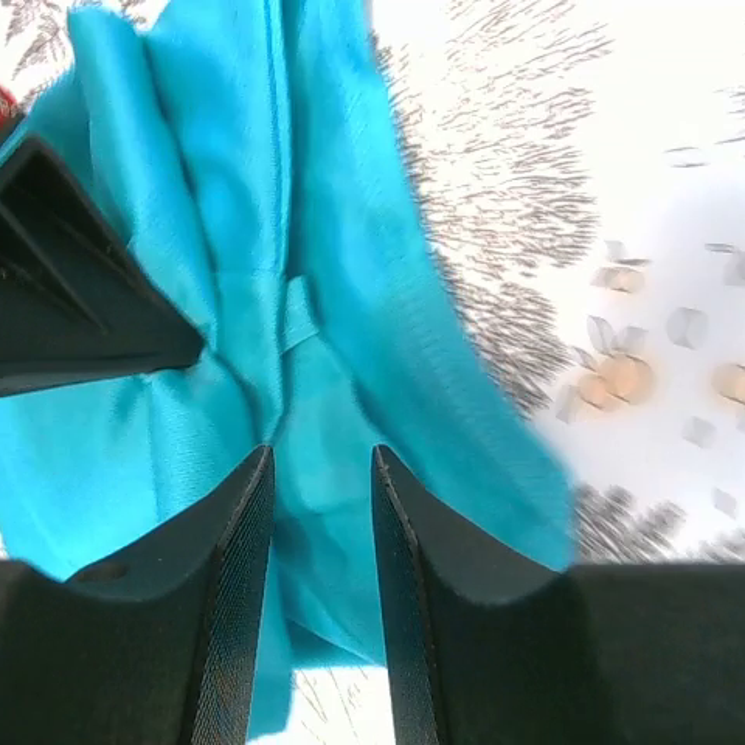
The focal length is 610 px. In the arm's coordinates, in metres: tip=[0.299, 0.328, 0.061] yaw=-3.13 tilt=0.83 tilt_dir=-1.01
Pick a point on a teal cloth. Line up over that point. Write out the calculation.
Teal cloth: at (227, 132)
Where the gripper would land: (391, 419)
Offset right in the picture: about -0.049 m
Offset up in the picture: about 0.085 m
Picture right, in the arm's axes = (cos(yaw), sin(yaw)) = (cos(-3.13), sin(-3.13)) = (-1.000, -0.012)
Picture up, in the arm's axes = (-sin(yaw), cos(yaw)) = (0.012, -1.000)
Move = offset right * picture right + offset up * picture up = -0.049 * (-1.000, -0.012) + 0.085 * (0.012, -1.000) = (0.050, -0.084) m
New position = tip + move = (0.299, 0.328) + (0.050, -0.084) = (0.349, 0.244) m
Length of the move = sqrt(0.050^2 + (-0.084)^2) = 0.098 m
Lined up before the move (within 0.02 m)? 0.098 >= 0.02, so no
